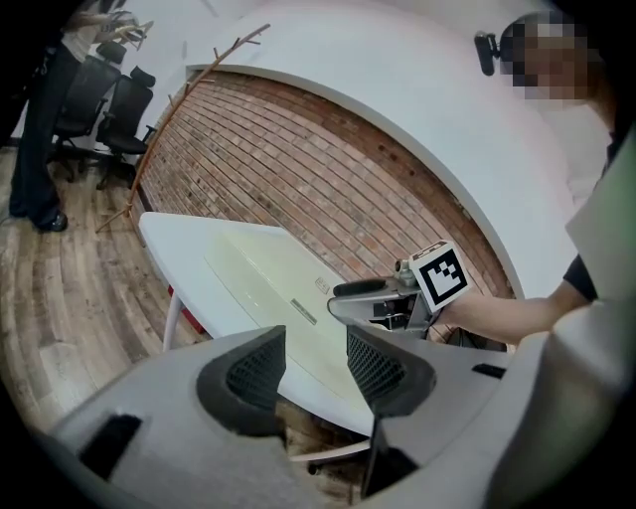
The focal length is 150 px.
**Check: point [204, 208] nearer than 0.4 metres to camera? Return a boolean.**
False

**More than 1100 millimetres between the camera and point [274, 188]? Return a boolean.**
False

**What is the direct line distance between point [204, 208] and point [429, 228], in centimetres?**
~128.9 centimetres

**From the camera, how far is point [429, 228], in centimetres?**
About 62.2 centimetres.

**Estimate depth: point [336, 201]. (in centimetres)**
I'd say 68.3 centimetres.

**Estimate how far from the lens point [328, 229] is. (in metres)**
Roughly 0.701 metres.

